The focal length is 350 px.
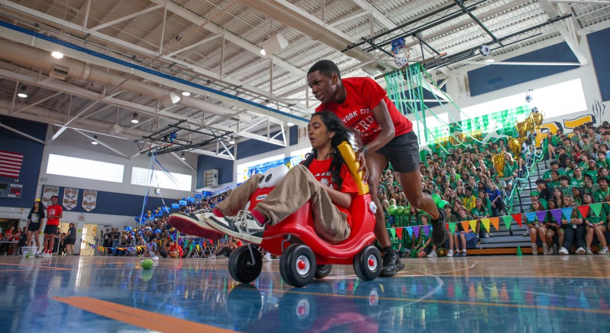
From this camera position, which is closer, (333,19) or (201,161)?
(333,19)

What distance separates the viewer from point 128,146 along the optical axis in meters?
19.2

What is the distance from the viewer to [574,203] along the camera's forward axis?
17.3 ft

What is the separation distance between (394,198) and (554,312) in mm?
7327

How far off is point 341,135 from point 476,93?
464 inches

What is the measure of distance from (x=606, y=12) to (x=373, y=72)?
282 inches

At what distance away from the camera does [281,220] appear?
1.37m

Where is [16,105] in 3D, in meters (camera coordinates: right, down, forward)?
(-11.29, -2.38, 13.66)

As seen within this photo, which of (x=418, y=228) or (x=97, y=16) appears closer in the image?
(x=418, y=228)

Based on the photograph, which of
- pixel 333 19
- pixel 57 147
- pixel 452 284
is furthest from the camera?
pixel 57 147

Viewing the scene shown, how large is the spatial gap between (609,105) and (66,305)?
12.6m

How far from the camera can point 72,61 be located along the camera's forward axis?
29.4 feet

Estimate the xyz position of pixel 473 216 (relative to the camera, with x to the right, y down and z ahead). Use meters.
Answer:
(3.05, 0.90, 6.34)

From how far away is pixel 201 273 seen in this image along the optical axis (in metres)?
2.38

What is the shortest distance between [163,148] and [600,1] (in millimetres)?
15604

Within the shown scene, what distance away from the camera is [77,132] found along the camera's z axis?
56.5ft

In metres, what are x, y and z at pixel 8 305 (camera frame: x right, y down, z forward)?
(-0.76, 0.36, 0.90)

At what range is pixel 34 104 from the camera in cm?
1251

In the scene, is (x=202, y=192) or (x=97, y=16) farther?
(x=202, y=192)

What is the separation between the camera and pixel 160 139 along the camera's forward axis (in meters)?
14.5

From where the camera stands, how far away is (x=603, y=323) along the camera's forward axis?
0.64m

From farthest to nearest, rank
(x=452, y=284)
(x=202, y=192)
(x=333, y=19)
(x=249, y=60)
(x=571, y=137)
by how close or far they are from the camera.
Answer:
(x=202, y=192), (x=249, y=60), (x=333, y=19), (x=571, y=137), (x=452, y=284)

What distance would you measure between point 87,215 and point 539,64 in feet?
64.2
